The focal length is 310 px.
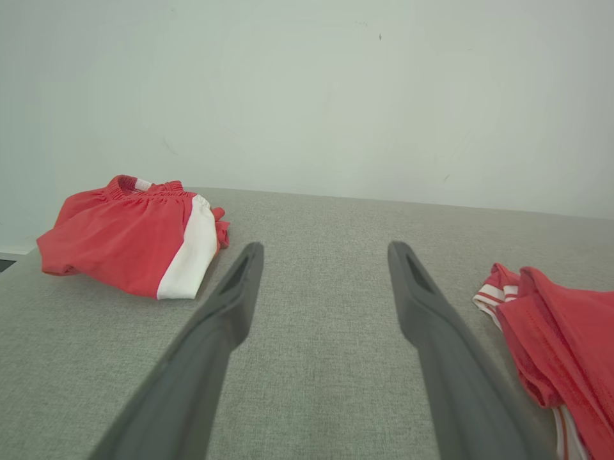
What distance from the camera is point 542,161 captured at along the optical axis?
0.631 metres

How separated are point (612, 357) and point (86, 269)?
15.82 inches

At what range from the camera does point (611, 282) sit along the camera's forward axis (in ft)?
1.027

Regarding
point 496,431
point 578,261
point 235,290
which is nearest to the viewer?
point 496,431

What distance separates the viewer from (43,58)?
1.946 ft

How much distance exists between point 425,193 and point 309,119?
295 millimetres

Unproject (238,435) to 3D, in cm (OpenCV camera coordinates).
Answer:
(-4.1, 12.5, 18.0)

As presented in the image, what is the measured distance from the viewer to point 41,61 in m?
0.595

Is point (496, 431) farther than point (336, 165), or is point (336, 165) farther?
point (336, 165)

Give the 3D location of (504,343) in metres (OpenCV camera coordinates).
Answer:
(0.162, 0.093, 0.236)

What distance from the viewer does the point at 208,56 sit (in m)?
0.582

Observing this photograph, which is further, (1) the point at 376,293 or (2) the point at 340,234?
(2) the point at 340,234

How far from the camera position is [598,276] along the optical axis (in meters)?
0.322

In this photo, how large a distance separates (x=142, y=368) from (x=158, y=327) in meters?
0.037

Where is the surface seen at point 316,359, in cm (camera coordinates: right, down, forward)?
(0.7, 9.6, 22.3)

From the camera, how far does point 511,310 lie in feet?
0.771

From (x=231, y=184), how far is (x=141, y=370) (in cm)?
51.3

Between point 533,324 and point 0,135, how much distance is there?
974 millimetres

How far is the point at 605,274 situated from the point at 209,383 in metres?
0.451

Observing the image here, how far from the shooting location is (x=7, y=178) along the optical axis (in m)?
0.698

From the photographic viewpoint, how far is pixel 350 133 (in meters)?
0.626

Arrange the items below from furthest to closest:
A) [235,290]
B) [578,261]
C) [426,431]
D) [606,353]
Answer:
[578,261] > [606,353] > [426,431] > [235,290]

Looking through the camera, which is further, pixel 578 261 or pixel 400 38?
pixel 400 38
